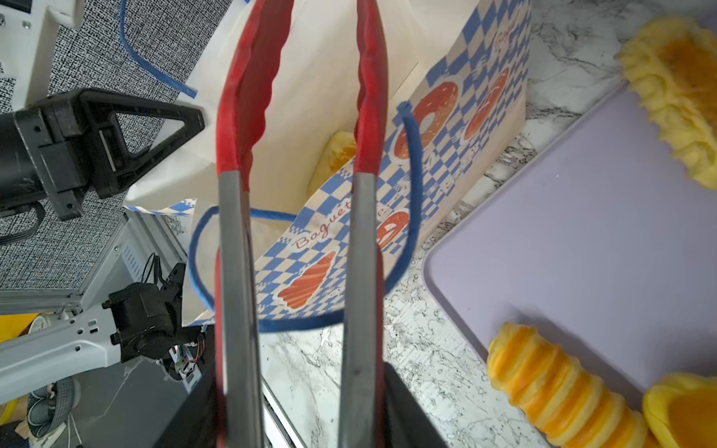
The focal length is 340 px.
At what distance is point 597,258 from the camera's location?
1.198 feet

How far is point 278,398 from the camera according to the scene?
1.544 ft

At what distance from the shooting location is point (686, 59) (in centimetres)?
31.6

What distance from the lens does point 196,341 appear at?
0.519 m

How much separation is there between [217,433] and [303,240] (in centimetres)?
12.8

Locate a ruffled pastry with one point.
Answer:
(708,109)

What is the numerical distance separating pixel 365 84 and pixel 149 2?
1.947 ft

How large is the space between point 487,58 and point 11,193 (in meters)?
0.304

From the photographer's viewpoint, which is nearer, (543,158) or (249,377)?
(249,377)

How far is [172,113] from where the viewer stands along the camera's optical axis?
0.722ft

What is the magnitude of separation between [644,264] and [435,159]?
239 millimetres

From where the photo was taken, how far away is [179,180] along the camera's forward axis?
0.238 metres

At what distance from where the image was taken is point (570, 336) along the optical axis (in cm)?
36.6

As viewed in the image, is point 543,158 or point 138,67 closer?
point 543,158

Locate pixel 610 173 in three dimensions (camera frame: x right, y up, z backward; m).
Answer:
(0.238, 0.049, -0.369)

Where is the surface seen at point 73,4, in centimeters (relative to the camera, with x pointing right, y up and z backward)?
(-16.5, 11.9, -15.9)

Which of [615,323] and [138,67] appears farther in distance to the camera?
[138,67]

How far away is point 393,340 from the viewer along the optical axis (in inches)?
16.74
